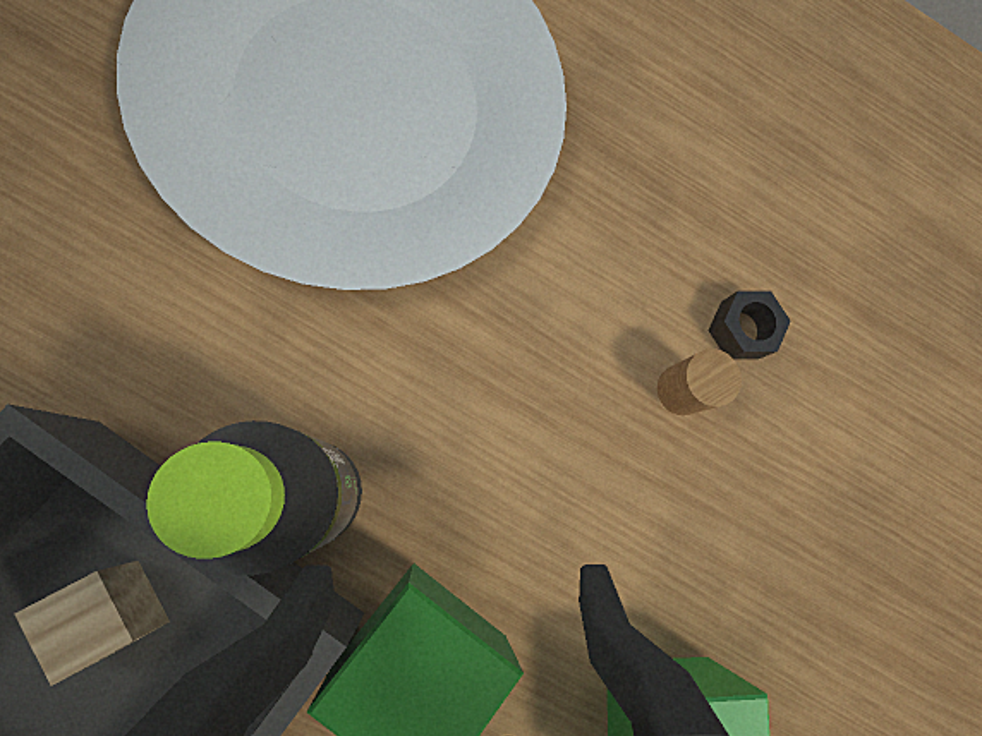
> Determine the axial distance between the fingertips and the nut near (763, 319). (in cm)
13.8 cm
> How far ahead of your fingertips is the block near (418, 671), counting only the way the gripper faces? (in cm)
0.5 cm
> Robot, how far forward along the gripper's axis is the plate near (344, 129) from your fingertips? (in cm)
15.4 cm
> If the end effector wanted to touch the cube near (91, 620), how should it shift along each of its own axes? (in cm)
13.7 cm left, 2.7 cm down, 1.8 cm forward
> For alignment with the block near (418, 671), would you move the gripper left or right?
left
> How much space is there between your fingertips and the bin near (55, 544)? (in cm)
18.1 cm
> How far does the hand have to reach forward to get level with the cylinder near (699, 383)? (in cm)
9.0 cm
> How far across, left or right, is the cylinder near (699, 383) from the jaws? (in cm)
10.4 cm right
